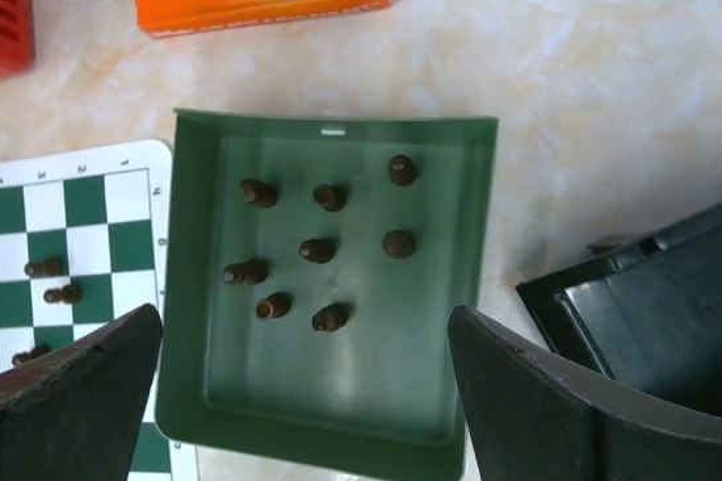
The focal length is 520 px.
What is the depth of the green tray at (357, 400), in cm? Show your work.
True span ≈ 18.2 cm
Edge pixels: (167, 274), (458, 303)
Span in pixels = √((458 - 167)² + (303 - 274)²) = 292 px
Depth = focal length × true span / span in pixels = 520 × 18.2 / 292 = 32.4 cm
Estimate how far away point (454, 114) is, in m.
0.325
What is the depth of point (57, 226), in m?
0.393
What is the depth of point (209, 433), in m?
0.320
